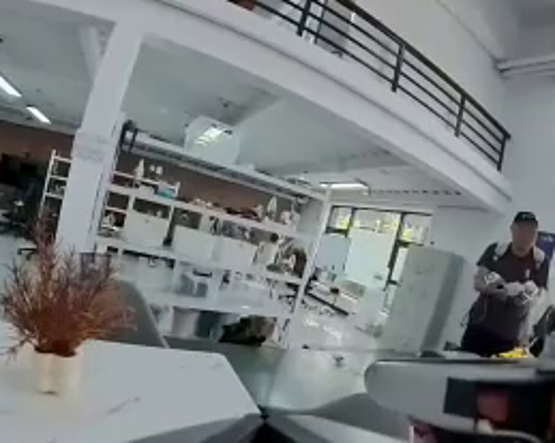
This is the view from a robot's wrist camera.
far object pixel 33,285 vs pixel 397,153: pixel 397,153
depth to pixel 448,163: 3.88 meters
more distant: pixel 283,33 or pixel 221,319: pixel 221,319
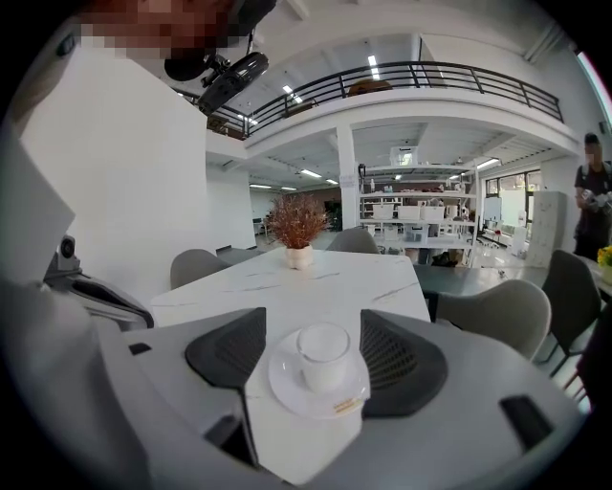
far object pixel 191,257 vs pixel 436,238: pixel 436,238
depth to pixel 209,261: 0.78 meters
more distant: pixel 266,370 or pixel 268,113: pixel 268,113
